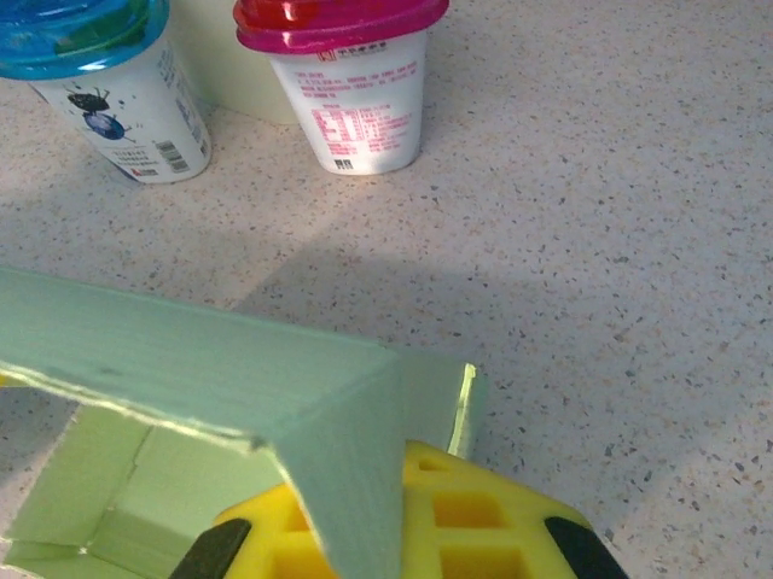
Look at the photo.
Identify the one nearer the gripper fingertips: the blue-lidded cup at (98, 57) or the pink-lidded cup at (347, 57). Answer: the pink-lidded cup
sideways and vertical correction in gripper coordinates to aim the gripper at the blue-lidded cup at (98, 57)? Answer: 140 mm left and 75 mm up
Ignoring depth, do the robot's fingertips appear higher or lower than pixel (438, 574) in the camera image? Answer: higher
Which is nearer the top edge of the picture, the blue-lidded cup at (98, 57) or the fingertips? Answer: the blue-lidded cup at (98, 57)
